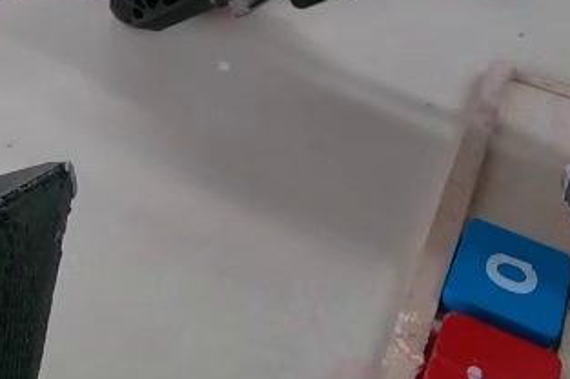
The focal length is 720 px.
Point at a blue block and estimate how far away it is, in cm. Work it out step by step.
Location: (507, 279)
Endpoints: (454, 260), (566, 303)
Apparent span = √((566 - 454)² + (303 - 260)²) = 120 px
Actual span ≈ 3.1 cm
Distance from the camera = focal length × actual span / apparent span = 720 × 3.1 / 120 = 18.6 cm
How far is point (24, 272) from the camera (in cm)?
8.2
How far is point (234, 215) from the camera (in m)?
0.207
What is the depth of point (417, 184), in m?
0.225
